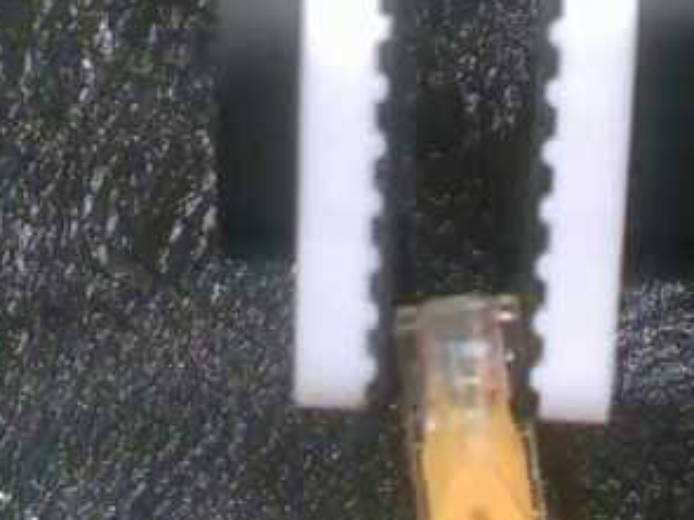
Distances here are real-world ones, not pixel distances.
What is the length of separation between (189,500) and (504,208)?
0.127m

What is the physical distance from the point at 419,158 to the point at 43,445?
14.2cm

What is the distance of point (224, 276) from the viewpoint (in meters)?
0.435

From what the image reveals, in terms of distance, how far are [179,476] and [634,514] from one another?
0.134 meters

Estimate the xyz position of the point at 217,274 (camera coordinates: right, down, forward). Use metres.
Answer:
(-0.038, 0.004, 0.435)

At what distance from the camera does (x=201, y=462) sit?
43.1 cm

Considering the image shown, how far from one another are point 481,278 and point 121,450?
119 mm

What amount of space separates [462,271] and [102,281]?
4.29 inches

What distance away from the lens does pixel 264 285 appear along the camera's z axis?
43.2 cm

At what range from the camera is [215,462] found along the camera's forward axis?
43.0 cm

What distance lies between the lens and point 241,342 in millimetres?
432

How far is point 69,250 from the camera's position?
0.446 metres

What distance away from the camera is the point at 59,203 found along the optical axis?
0.447m

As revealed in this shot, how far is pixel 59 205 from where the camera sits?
447 mm

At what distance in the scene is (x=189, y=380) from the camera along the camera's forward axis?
0.434m

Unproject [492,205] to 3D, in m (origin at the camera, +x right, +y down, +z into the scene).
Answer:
(0.043, -0.016, 0.421)

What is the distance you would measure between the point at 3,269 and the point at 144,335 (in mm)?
49

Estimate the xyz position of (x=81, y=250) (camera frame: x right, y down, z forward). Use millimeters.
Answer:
(-79, -3, 445)
